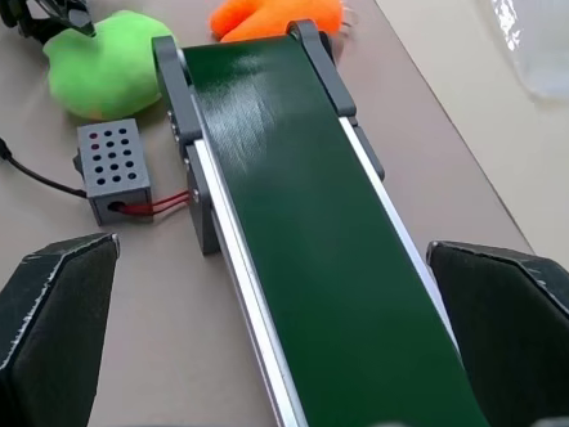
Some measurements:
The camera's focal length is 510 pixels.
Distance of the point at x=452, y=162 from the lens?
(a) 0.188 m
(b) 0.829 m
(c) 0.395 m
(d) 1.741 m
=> (c)
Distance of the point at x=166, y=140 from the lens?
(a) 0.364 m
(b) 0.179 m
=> (a)
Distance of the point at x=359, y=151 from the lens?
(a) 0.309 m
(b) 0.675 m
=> (a)
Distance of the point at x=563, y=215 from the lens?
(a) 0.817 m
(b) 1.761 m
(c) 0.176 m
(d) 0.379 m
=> (d)
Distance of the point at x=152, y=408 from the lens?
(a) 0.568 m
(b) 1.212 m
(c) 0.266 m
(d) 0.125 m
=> (c)
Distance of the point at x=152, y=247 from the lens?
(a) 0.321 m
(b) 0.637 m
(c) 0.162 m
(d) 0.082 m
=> (a)
